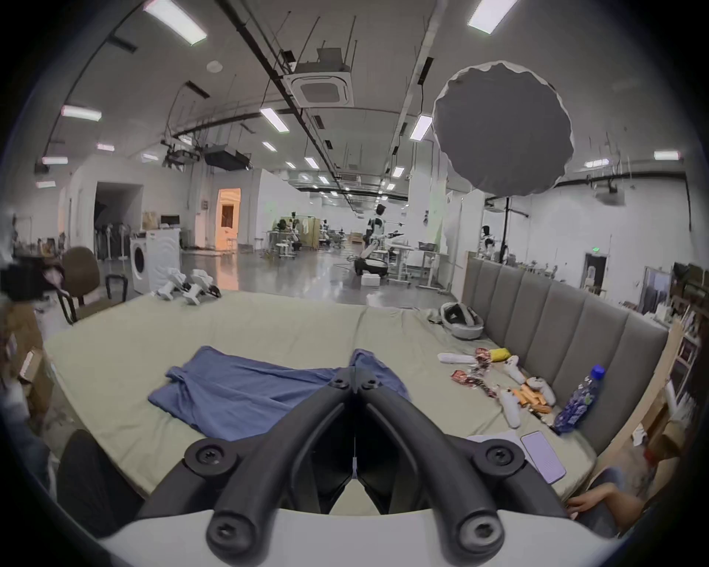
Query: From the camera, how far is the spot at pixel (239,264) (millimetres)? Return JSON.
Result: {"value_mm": 4655}
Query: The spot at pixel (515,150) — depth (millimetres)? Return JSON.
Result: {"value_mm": 749}
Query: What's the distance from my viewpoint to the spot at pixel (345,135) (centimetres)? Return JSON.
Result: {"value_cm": 641.6}
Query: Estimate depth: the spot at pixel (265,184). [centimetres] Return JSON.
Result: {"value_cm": 647.8}
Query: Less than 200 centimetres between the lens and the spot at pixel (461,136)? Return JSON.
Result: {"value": true}
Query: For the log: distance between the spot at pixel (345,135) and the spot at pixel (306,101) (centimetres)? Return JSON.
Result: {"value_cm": 431.8}
